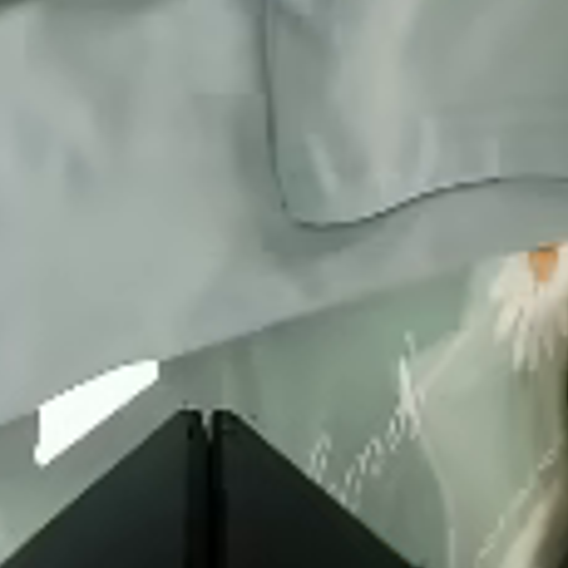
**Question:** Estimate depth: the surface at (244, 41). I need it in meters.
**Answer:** 0.341 meters, roughly.

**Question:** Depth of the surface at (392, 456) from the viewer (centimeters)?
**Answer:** It's about 44.7 centimeters away.

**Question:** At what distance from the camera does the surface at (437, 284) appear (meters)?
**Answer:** Looks like 0.459 meters.

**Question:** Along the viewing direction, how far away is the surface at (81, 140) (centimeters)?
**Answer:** Somewhere near 29.1 centimeters.

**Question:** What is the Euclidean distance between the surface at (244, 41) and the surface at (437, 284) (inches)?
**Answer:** It comes to 6.1 inches.

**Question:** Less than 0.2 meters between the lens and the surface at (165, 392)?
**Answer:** No.

